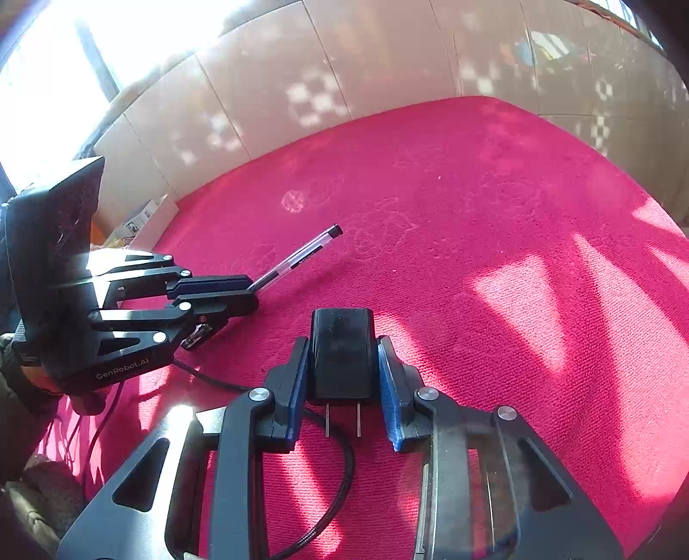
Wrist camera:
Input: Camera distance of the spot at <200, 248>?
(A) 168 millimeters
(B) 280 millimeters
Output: (B) 280 millimeters
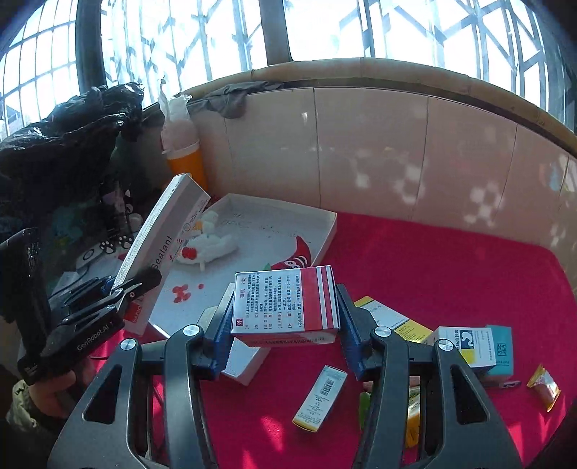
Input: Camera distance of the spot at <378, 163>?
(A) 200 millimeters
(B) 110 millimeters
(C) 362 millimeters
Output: (C) 362 millimeters
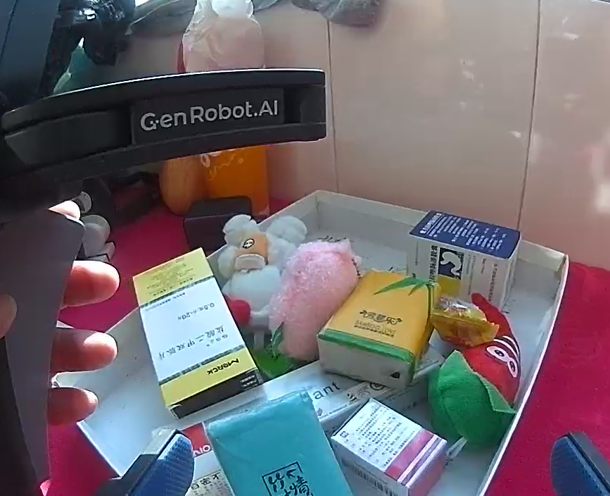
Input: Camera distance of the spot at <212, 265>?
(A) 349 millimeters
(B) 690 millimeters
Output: (A) 349 millimeters
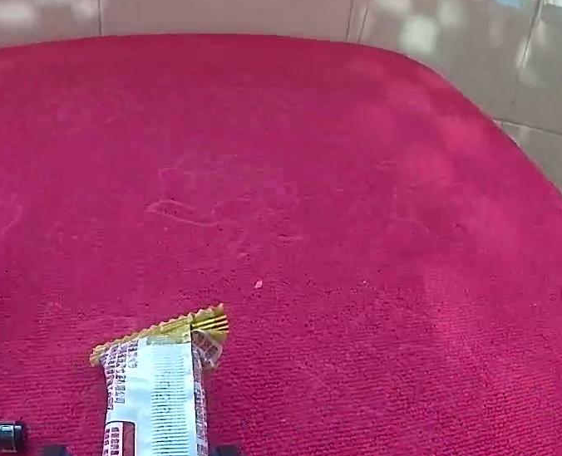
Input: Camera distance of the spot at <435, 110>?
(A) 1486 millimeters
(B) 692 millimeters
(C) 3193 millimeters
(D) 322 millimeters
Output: (D) 322 millimeters
